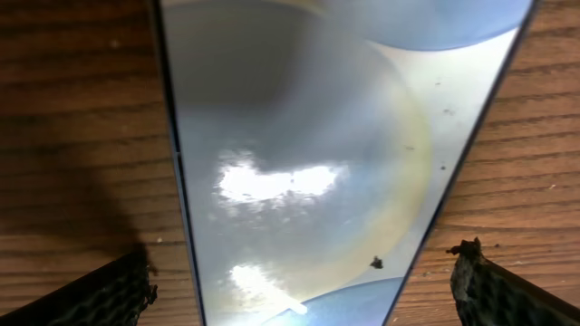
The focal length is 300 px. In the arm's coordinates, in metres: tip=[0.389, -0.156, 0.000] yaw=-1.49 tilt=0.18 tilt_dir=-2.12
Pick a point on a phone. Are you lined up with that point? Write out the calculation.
Phone: at (329, 91)
Where the gripper would land: (286, 262)
Error right in the picture ≈ 0.010 m
Error up in the picture ≈ 0.057 m
Picture right, in the arm's axes = (cos(yaw), sin(yaw)) = (cos(-1.49), sin(-1.49)) = (0.081, -0.997)
Picture up, in the arm's axes = (-sin(yaw), cos(yaw)) = (0.997, 0.081)
Move = error right * picture right + error up * picture up = 0.010 * (0.081, -0.997) + 0.057 * (0.997, 0.081) = (0.058, -0.005) m
Target = tip + move = (0.389, -0.156) + (0.058, -0.005) = (0.447, -0.161) m
Distance to move = sqrt(0.058^2 + (-0.005)^2) = 0.058 m
Lined up (within 0.02 m)? 0.058 >= 0.02, so no
